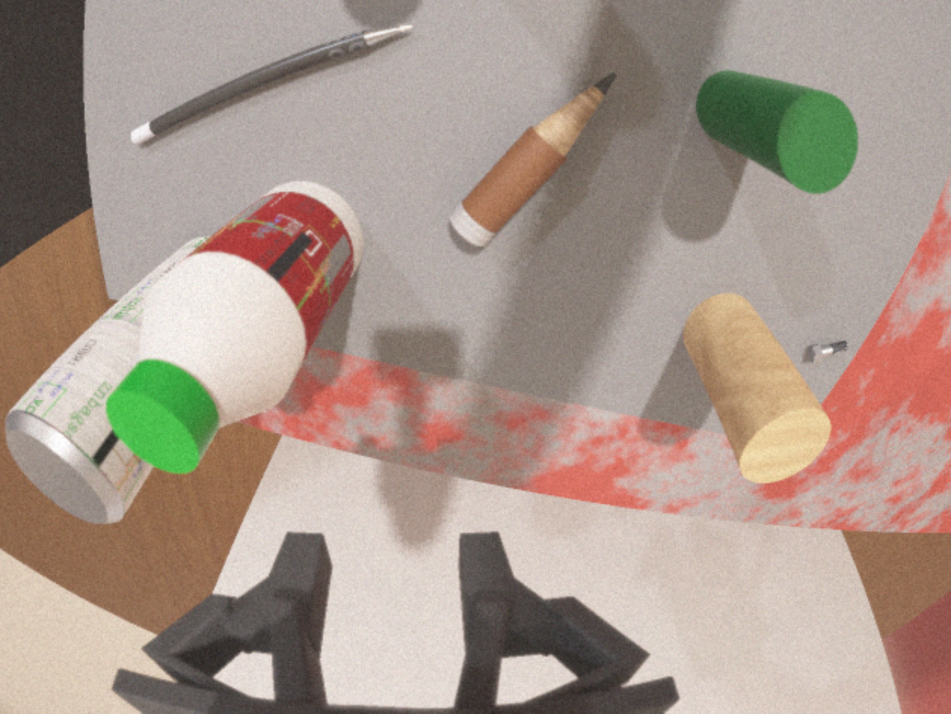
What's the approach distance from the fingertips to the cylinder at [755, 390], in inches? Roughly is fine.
2 in
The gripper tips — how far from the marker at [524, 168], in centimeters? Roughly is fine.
13 cm
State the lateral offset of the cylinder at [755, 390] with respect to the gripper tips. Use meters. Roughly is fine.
0.13 m right
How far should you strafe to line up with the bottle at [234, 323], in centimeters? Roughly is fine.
4 cm left
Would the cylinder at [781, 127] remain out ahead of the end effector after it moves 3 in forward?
No
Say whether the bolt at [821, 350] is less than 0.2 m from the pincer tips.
No
